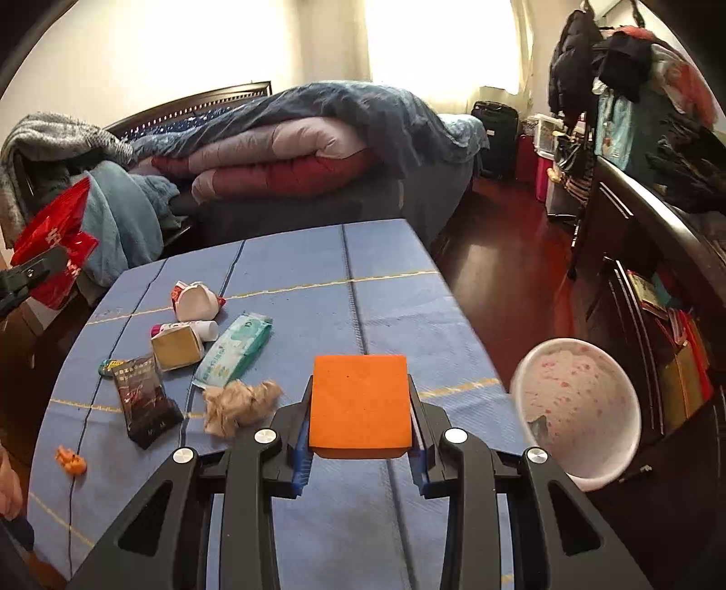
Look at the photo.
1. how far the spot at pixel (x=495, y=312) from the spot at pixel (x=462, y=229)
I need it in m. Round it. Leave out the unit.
0.67
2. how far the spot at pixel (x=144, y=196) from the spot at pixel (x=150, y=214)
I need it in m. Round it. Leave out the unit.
0.06
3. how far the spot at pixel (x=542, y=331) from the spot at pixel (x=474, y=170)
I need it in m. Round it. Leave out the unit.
1.30
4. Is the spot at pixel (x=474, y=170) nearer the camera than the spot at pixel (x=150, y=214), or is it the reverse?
spot at pixel (x=150, y=214)
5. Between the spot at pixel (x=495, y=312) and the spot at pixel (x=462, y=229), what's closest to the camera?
spot at pixel (x=495, y=312)
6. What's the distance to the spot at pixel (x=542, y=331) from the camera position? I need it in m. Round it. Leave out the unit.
0.89
